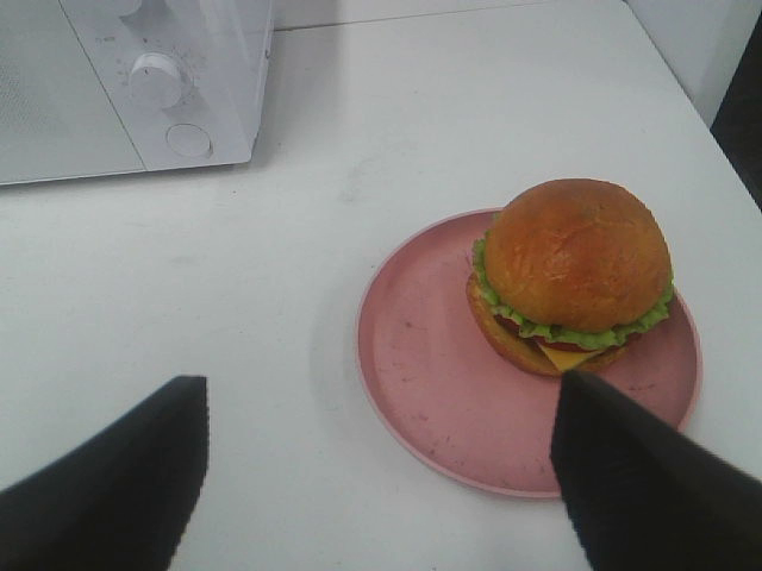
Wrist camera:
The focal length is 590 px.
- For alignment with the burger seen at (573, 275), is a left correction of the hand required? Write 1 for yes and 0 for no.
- 0
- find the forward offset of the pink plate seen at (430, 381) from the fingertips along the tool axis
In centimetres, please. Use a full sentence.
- The axial distance from the jaws to the pink plate seen at (430, 381) is 23.4 cm.
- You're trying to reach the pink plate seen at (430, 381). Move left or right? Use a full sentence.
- To grasp the pink plate seen at (430, 381), the jaws have to slide right.
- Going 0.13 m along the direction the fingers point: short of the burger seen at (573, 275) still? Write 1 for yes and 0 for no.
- 1
